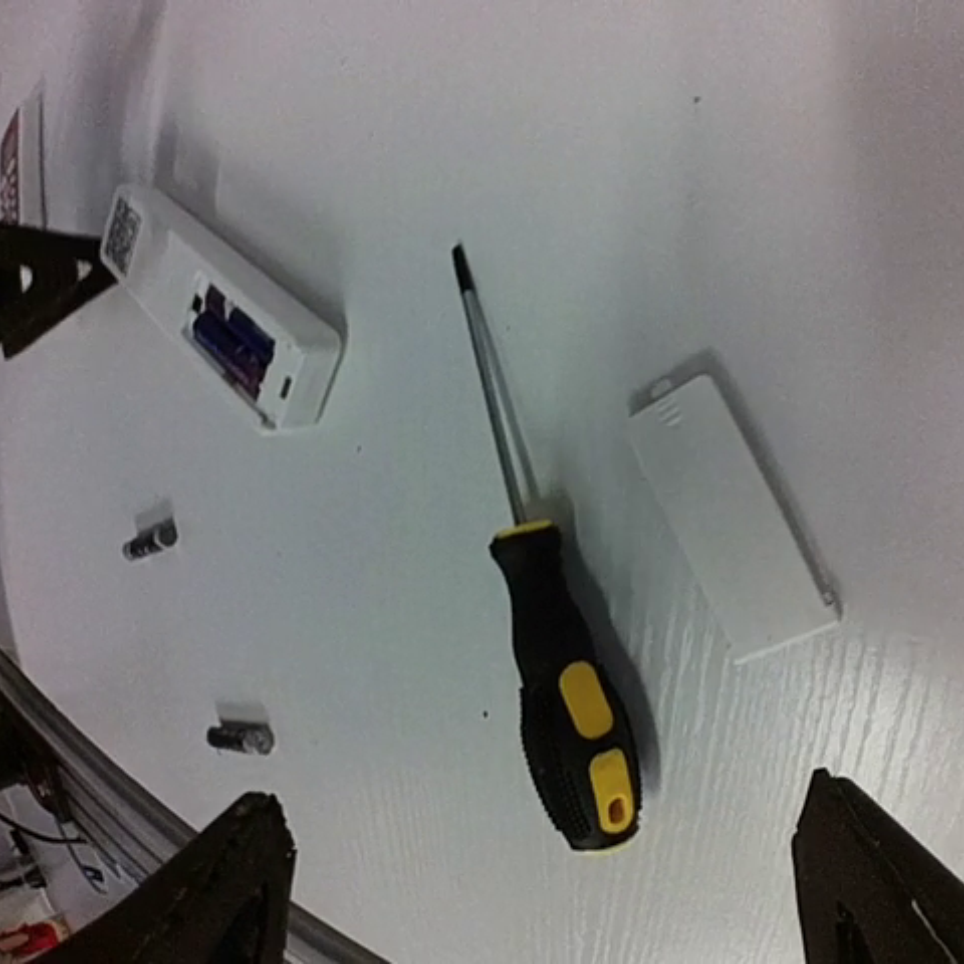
Operator: Someone directly behind the camera, looking where it looks, wants to face the flat white cover at <730, 513>. Should they turn right or left?
Robot: right
Operator: If the image were rotated a full 360 degrees, which side would the flat white cover at <730, 513> be on, right or left?
Robot: right
